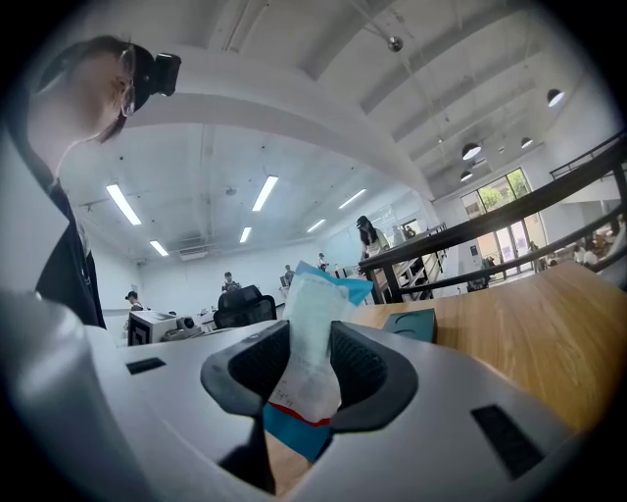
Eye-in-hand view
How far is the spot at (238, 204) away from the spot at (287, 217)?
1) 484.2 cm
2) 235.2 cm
2) 235.2 cm
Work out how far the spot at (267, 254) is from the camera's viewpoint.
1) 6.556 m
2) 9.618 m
1) 6.556 m
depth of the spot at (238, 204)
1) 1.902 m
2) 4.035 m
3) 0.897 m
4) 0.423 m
2) 4.035 m
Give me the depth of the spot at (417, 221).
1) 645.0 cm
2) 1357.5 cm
1) 645.0 cm
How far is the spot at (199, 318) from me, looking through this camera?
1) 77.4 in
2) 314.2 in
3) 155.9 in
3) 155.9 in
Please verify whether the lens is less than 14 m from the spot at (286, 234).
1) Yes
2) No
1) Yes
